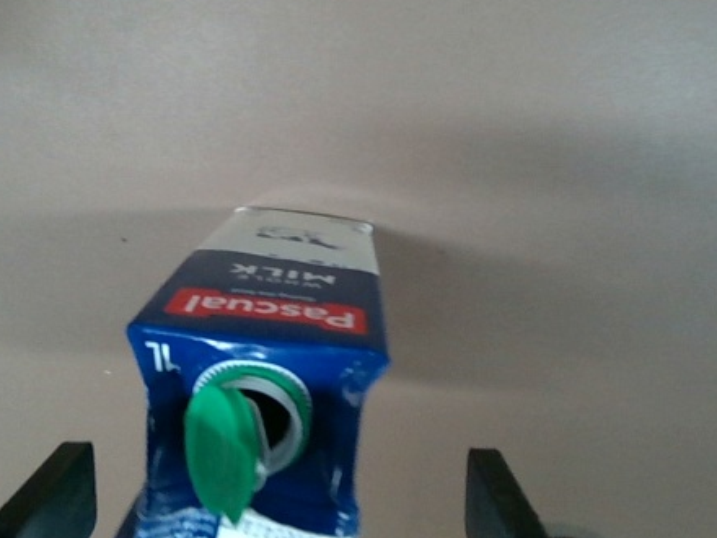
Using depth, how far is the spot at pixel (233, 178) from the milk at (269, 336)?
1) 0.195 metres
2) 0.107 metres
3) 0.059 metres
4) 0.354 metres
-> 1
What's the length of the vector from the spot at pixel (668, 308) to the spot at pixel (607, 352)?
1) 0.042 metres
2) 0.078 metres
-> 1
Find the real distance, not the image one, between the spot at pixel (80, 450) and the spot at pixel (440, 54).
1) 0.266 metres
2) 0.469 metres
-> 1
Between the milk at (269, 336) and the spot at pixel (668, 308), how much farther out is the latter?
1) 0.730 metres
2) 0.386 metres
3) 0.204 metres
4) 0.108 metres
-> 3
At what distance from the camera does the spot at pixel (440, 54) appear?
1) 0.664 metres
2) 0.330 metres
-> 2
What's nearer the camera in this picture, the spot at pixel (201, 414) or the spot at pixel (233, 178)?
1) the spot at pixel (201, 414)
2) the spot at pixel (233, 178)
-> 1
